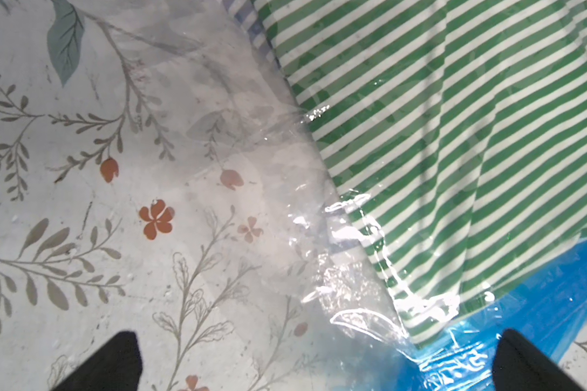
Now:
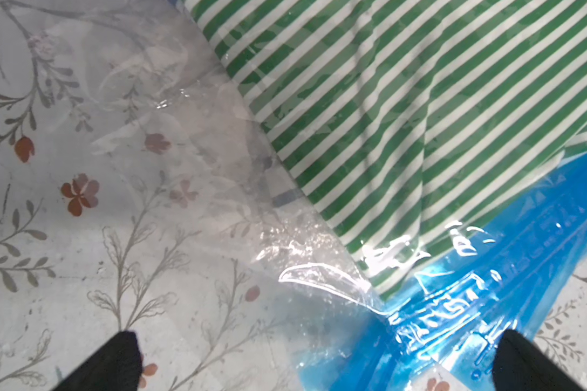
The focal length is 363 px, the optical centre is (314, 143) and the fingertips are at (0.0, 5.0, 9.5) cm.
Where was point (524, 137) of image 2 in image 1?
[552, 217]
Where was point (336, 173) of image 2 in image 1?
[396, 229]
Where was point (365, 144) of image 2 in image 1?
[422, 207]
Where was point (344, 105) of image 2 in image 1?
[409, 171]
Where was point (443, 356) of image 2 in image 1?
out of view
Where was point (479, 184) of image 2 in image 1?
[512, 255]
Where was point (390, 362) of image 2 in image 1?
out of view
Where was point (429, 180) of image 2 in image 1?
[472, 246]
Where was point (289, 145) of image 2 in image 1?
[358, 199]
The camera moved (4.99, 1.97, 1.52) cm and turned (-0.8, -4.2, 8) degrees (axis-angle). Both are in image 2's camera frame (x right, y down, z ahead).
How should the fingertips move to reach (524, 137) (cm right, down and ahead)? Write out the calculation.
Match in image 1: (552, 217)
Lens distortion: small
Corrected for the turn = (552, 217) rotated by (0.8, 4.2, -8) degrees = (600, 178)
Shift in x = 600 − 524 = 76 px
Pixels from centre = 600 − 314 = 286 px
Depth = (focal length × move right − pixels from centre × move ahead) ÷ shift = (363 × 4.99 − 286 × 1.52) ÷ 76 = (1811.37 − 434.72) ÷ 76 = 1376.65 ÷ 76 = 18.1 cm
Right of the camera = (x − centre x) × depth ÷ focal length = (524 − 314) × 18.1 ÷ 363 = 10.5 cm
Down from the camera = (y − centre y) × depth ÷ focal length = (137 − 143) × 18.1 ÷ 363 = -0.3 cm
Offset = (right, down, depth) − fingertips = (10.5, -0.3, 18.1) − (0.0, 5.0, 9.5) = (10.5, -5.3, 8.6) cm
Between the fingers? no
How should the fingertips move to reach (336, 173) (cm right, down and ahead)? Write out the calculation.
Match in image 1: (396, 229)
Lens distortion: small
Corrected for the turn = (396, 229) rotated by (0.8, 4.2, -8) degrees = (435, 211)
Shift in x = 435 − 336 = 99 px
Pixels from centre = 435 − 314 = 121 px
Depth = (focal length × move right − pixels from centre × move ahead) ÷ shift = (363 × 4.99 − 121 × 1.52) ÷ 99 = (1811.37 − 183.92) ÷ 99 = 1627.45 ÷ 99 = 16.4 cm
Right of the camera = (x − centre x) × depth ÷ focal length = (336 − 314) × 16.4 ÷ 363 = 1.0 cm
Down from the camera = (y − centre y) × depth ÷ focal length = (173 − 143) × 16.4 ÷ 363 = 1.4 cm
Offset = (right, down, depth) − fingertips = (1.0, 1.4, 16.4) − (0.0, 5.0, 9.5) = (1.0, -3.6, 6.9) cm
Between the fingers? no
